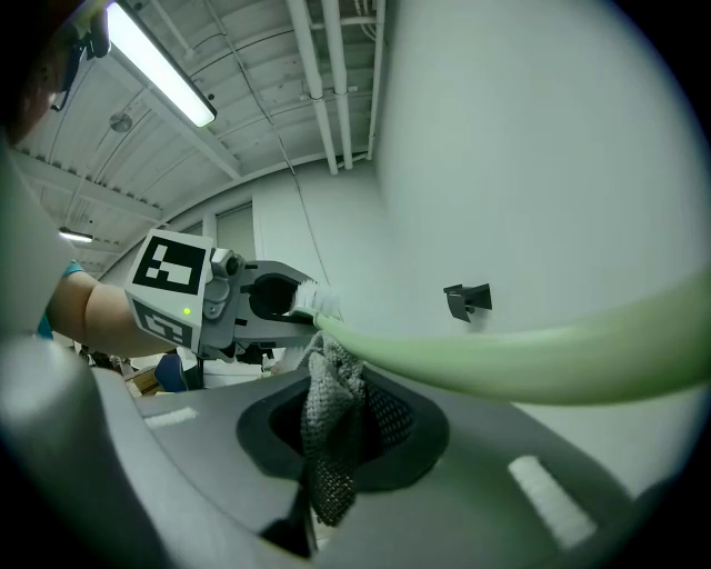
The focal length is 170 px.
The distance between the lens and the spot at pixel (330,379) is 79 mm.
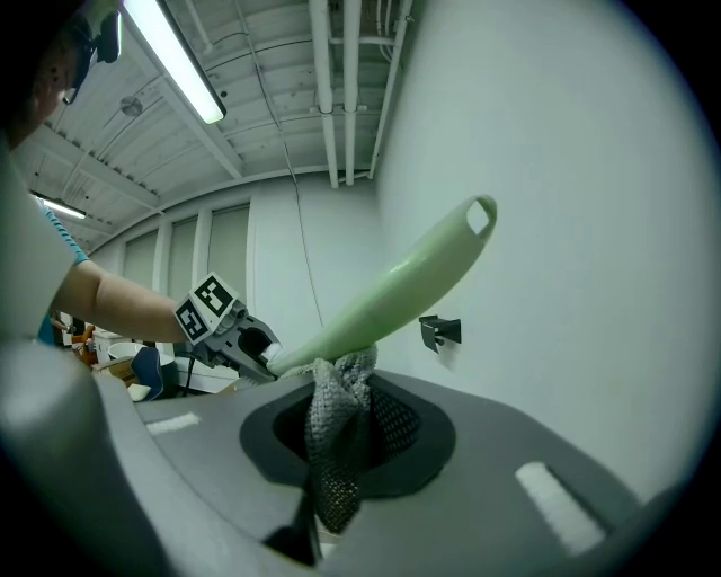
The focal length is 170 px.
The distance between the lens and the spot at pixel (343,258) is 1788 mm.
